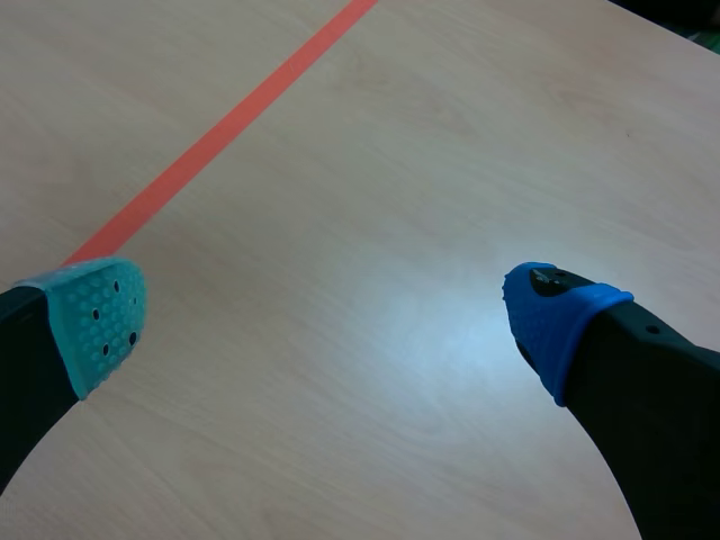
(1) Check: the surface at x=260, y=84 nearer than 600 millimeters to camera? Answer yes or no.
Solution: Yes.
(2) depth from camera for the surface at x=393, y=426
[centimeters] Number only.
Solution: 27.4
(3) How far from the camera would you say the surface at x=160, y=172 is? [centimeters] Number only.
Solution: 32.7
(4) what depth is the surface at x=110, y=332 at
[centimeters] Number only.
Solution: 9.7
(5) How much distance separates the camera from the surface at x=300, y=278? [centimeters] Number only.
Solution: 30.8
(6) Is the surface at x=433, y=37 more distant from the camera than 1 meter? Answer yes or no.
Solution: No.
